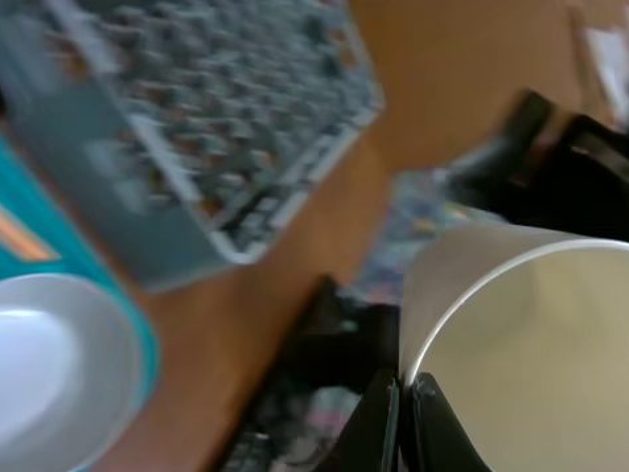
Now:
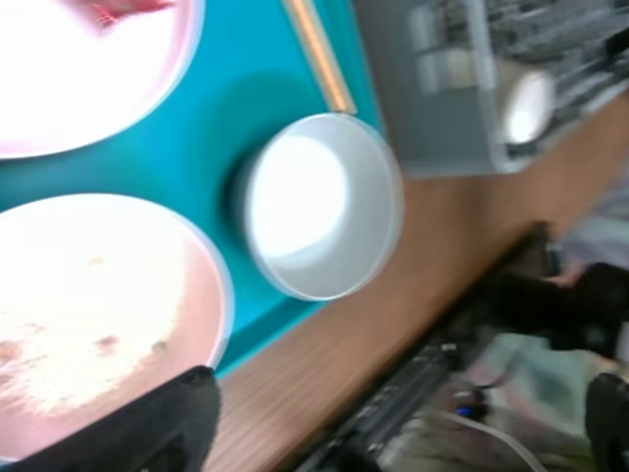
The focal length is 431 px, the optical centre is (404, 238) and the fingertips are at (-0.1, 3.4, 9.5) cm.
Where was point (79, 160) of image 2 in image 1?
out of view
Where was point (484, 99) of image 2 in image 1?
[191, 209]
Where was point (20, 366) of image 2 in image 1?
out of view
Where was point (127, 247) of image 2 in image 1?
out of view
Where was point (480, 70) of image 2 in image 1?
[175, 184]
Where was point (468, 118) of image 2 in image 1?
[185, 228]
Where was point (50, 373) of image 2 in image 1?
out of view
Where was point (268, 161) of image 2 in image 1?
out of view
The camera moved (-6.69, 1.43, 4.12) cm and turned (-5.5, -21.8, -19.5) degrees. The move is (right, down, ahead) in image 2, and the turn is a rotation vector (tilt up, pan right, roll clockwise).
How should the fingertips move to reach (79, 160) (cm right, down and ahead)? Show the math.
Same point in image 1: out of view, so can't triangulate
Depth ~ 21.5 cm
Right of the camera ~ -16.4 cm
Down from the camera ~ -3.9 cm
Offset = (right, down, depth) - fingertips = (-16.4, -3.9, 21.5) - (-0.1, 3.4, 9.5) = (-16.3, -7.3, 12.0) cm
Between the fingers? no
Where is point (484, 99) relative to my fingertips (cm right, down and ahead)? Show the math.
Same point in image 1: (191, 209)
Lens distortion: small
Without the rotation = (191, 209) rotated by (5.5, 21.8, 19.5) degrees = (392, 134)
Shift in x = 392 - 484 = -92 px
Pixels from centre = 392 - 404 = -12 px
Depth = (focal length * move right - pixels from centre * move ahead) / shift = (431 * (-6.69) - (-12) * 4.12) / (-92) = (-2883.39 - (-49.44)) / (-92) = -2833.95 / (-92) = 30.8 cm
Right of the camera = (x - centre x) * depth / focal length = (484 - 404) * 30.8 / 431 = 5.7 cm
Down from the camera = (y - centre y) * depth / focal length = (99 - 238) * 30.8 / 431 = -9.9 cm
Offset = (right, down, depth) - fingertips = (5.7, -9.9, 30.8) - (-0.1, 3.4, 9.5) = (5.8, -13.3, 21.3) cm
Between the fingers? no
